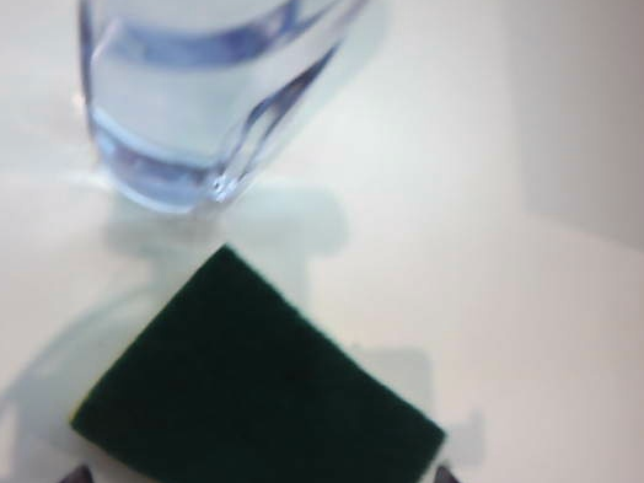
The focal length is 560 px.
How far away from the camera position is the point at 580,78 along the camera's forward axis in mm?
280

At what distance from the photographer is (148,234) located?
19.6cm

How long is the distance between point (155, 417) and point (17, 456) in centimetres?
5.0

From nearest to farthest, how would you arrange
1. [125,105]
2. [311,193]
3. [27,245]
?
[125,105], [27,245], [311,193]

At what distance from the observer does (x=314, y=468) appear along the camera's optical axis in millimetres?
170

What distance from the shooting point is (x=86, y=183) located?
7.57 inches

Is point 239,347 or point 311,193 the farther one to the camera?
point 311,193

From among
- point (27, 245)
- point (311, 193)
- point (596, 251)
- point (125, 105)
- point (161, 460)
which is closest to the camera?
point (125, 105)

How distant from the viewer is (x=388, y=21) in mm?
248

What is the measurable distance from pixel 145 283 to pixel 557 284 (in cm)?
17.7

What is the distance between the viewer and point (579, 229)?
0.262 metres

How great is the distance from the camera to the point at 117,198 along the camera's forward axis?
7.66 inches

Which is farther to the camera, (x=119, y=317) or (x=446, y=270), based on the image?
(x=446, y=270)

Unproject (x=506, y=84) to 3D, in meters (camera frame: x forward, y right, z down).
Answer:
(0.264, 0.086, -0.073)

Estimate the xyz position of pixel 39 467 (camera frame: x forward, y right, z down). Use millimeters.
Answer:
(171, -88, 71)

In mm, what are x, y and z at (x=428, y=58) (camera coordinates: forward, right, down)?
(251, 47, -81)

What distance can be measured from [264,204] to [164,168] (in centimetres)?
5.3

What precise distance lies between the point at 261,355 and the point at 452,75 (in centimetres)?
15.8

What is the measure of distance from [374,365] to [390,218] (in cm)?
6.0

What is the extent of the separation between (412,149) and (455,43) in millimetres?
58

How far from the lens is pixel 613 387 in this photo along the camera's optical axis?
250mm

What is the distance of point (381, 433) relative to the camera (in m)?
0.179
